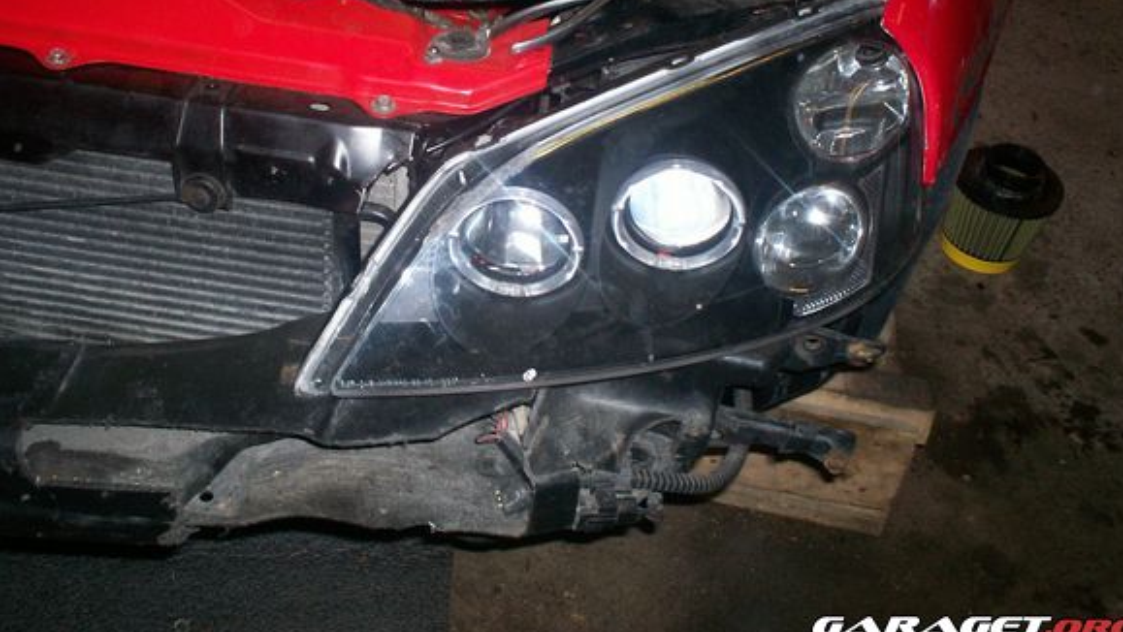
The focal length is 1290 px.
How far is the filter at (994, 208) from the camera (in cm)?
181.5
